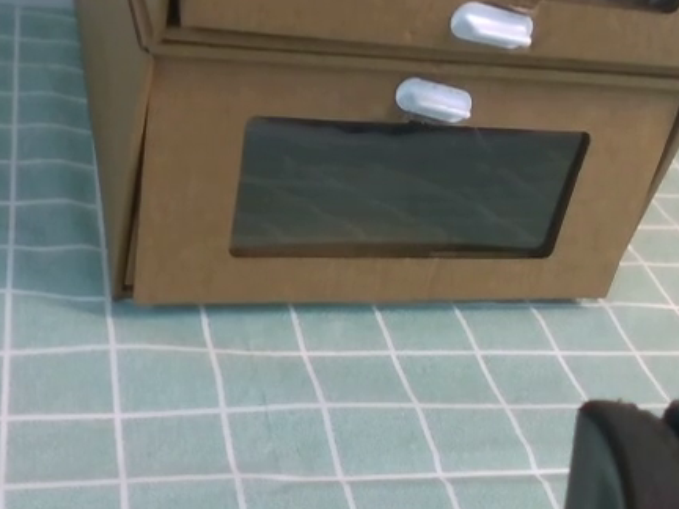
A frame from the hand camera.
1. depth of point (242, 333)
0.471 meters.
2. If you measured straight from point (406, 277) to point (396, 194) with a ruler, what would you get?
0.048 meters.
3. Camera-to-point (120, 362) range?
0.435 meters.
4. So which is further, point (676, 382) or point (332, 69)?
Point (676, 382).
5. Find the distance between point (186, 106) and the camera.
0.408 meters.
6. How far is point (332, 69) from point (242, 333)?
0.139 meters.
